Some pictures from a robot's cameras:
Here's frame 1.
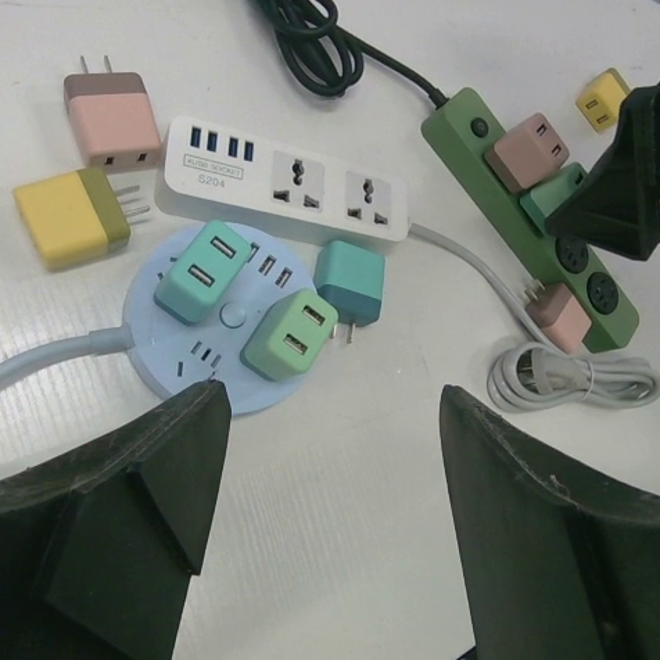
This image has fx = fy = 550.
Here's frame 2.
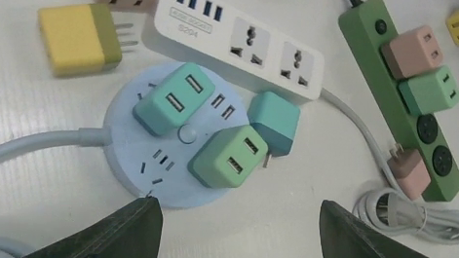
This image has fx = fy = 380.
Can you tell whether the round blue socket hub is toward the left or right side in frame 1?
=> Left.
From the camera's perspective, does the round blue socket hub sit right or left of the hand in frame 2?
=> Left.
